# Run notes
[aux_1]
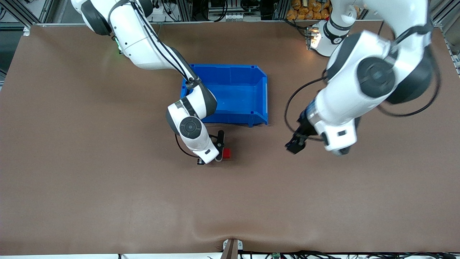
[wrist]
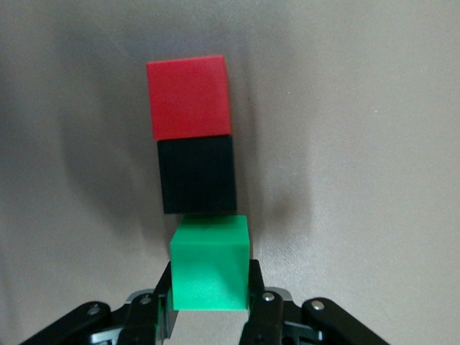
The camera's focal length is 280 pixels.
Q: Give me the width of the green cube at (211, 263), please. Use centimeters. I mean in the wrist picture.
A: 3.5 cm.
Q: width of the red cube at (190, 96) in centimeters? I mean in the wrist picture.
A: 3.5 cm.
